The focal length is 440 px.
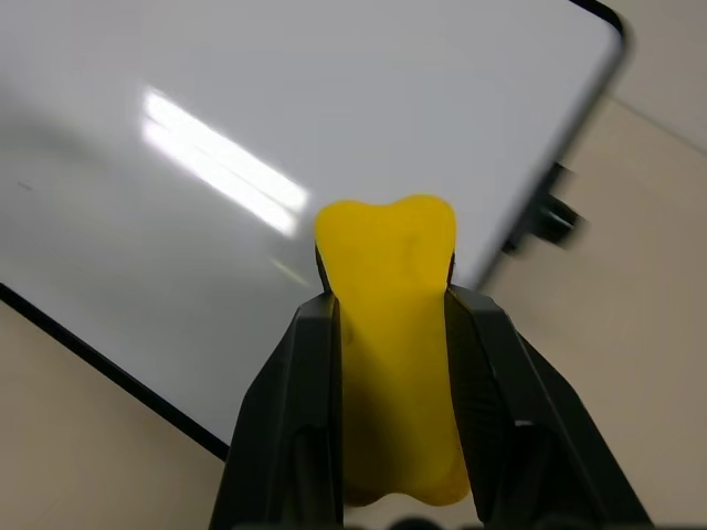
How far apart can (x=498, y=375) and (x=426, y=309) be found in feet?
0.102

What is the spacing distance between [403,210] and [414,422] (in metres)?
0.048

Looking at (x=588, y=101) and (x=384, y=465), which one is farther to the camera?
(x=588, y=101)

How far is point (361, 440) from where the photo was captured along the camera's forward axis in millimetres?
92

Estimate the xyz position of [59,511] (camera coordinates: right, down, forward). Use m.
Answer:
(-0.090, 0.077, 0.134)

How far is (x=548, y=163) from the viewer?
5.95 inches

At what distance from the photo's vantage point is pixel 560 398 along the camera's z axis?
0.066 meters

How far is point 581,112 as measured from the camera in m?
0.152

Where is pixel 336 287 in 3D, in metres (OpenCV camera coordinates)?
(-0.003, 0.005, 0.099)

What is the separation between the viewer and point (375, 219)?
0.104 meters

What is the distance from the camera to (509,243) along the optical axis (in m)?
0.150

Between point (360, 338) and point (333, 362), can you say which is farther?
point (360, 338)

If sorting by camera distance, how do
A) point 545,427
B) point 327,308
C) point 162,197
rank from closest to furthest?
point 545,427
point 327,308
point 162,197

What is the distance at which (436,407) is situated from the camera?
91 mm

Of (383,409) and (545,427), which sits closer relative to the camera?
(545,427)

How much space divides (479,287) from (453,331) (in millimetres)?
64

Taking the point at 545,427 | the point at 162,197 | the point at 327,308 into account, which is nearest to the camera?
the point at 545,427

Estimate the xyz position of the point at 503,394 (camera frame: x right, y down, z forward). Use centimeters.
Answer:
(2.3, 1.9, 6.5)

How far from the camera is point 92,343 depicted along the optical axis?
13.9cm

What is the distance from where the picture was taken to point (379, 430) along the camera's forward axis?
3.63 inches

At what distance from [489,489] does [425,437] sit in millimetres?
22

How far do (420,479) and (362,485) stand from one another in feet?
0.039
